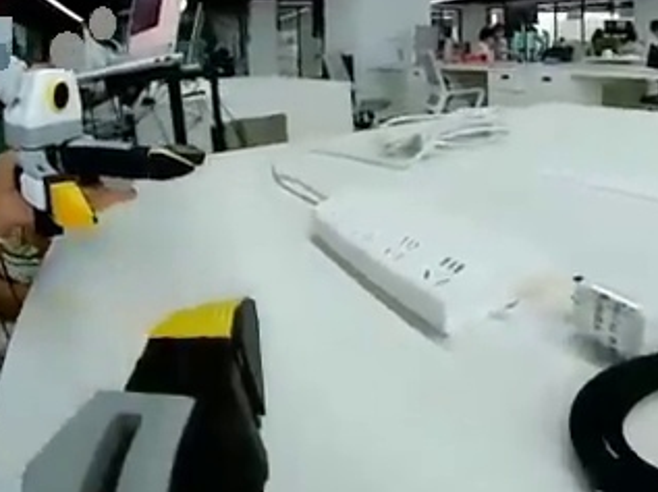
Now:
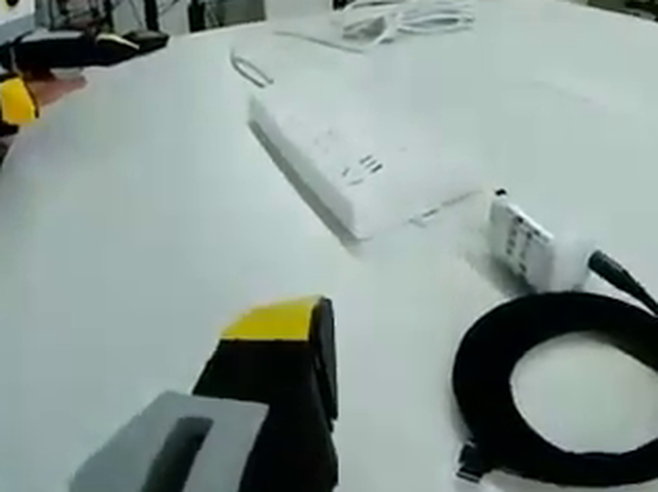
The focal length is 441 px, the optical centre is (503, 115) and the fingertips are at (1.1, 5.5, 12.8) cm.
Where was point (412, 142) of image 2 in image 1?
[479, 245]
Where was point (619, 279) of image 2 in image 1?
out of view
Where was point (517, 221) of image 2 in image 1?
[602, 298]
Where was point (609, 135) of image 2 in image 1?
out of view
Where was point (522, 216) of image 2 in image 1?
[605, 294]
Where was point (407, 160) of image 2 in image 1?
[480, 261]
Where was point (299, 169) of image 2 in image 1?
[374, 276]
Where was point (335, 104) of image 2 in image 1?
[395, 216]
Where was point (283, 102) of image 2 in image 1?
[341, 216]
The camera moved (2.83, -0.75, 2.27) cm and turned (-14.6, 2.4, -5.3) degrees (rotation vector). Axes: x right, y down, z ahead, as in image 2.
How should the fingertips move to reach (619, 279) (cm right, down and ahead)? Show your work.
In image 1: out of view, so can't triangulate
Depth by eye ~ 18.4 cm
Right of the camera ~ 5.3 cm
Down from the camera ~ 7.4 cm
From the fingertips = (right, down, depth) - fingertips = (5.3, 7.4, 18.4) - (1.1, 5.5, 12.8) = (4.2, 1.9, 5.6) cm
Between the fingers? no
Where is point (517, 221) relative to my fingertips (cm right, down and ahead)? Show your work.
In image 1: (602, 298)
Lens distortion: too large to triangulate
Depth by eye ~ 19.8 cm
Right of the camera ~ 0.7 cm
Down from the camera ~ 4.9 cm
From the fingertips = (right, down, depth) - fingertips = (0.7, 4.9, 19.8) - (1.1, 5.5, 12.8) = (-0.4, -0.6, 7.0) cm
Between the fingers? no
